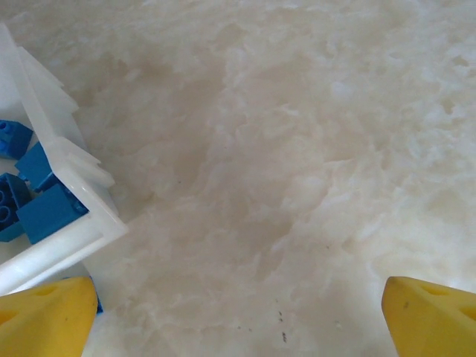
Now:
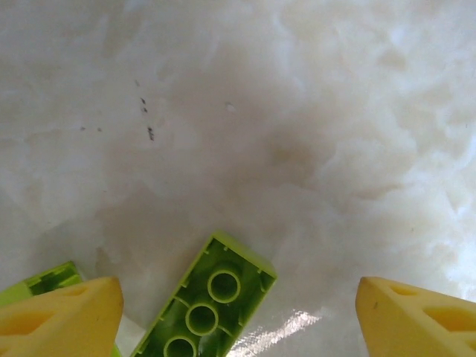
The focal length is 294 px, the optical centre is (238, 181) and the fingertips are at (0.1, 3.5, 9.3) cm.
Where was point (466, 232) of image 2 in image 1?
out of view
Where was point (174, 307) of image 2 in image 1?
out of view
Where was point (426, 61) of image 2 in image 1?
out of view
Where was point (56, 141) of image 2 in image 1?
[221, 335]
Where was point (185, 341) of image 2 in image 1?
out of view
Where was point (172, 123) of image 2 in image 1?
[299, 331]
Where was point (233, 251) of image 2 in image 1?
out of view
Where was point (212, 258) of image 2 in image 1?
out of view
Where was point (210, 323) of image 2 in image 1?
out of view
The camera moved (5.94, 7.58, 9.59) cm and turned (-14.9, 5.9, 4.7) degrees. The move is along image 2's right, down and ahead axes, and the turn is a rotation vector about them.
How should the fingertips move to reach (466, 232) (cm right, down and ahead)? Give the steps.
Match in image 1: out of view, so can't triangulate
Depth ≈ 13.7 cm
Right of the camera ≈ 10.8 cm
Down from the camera ≈ 2.4 cm
Offset = (right, down, depth) − fingertips = (10.8, 2.4, 13.7) − (0.1, 3.5, 9.3) = (10.7, -1.1, 4.4) cm
Between the fingers? no
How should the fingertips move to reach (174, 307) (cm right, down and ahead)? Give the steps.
Match in image 1: out of view, so can't triangulate
Depth ≈ 12.5 cm
Right of the camera = (x − centre x) × depth ÷ focal length = (174 − 238) × 12.5 ÷ 294 = -2.7 cm
Down from the camera = (y − centre y) × depth ÷ focal length = (307 − 181) × 12.5 ÷ 294 = 5.4 cm
Offset = (right, down, depth) − fingertips = (-2.7, 5.4, 12.5) − (0.1, 3.5, 9.3) = (-2.8, 1.9, 3.2) cm
Between the fingers? no
